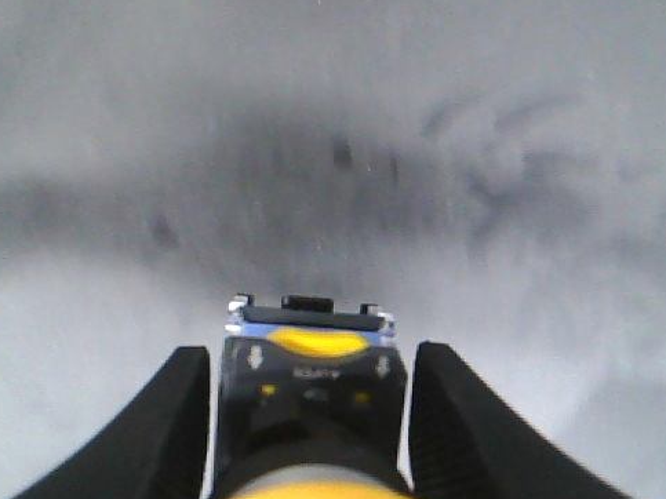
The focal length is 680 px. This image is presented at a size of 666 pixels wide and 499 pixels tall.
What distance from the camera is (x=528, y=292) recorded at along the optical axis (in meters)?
0.211

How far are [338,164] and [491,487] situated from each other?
14.2 centimetres

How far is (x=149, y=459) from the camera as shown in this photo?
0.082 m

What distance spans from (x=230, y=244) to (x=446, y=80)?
0.084 metres

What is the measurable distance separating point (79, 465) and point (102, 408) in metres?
0.132

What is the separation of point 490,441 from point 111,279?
0.486ft

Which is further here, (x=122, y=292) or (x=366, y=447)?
(x=122, y=292)

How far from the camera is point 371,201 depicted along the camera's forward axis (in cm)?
21.0

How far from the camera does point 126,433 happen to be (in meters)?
0.088

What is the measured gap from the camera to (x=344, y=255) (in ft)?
0.687

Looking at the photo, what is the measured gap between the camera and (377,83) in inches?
8.33

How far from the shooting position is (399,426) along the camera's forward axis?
4.35 inches

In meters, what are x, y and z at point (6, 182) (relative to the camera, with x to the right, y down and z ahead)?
(-0.100, -0.020, 0.206)

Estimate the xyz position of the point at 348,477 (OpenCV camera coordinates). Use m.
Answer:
(0.002, 0.027, 0.083)

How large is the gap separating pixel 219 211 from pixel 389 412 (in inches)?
4.67

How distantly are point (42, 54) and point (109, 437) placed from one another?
0.523ft

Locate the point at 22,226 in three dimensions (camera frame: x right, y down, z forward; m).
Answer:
(-0.094, -0.007, 0.206)

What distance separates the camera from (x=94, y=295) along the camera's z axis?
0.206m

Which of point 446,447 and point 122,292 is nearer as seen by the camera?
point 446,447

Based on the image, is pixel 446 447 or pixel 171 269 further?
pixel 171 269

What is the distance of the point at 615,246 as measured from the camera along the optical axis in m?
0.213
